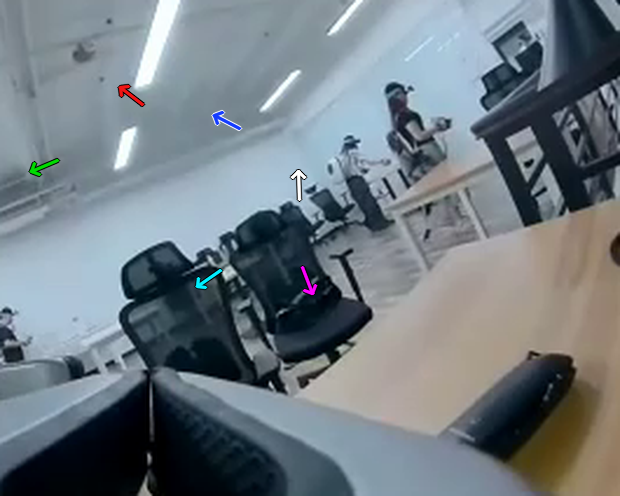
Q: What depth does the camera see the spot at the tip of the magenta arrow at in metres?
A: 2.13 m.
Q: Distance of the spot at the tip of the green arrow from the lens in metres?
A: 3.82 m.
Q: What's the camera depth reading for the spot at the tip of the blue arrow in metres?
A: 5.37 m.
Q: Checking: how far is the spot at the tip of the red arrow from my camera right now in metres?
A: 3.64 m.
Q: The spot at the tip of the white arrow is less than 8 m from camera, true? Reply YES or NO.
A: YES.
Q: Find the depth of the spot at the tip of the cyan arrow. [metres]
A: 1.50 m.
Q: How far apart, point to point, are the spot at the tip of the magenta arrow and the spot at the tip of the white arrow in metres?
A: 3.99 m.
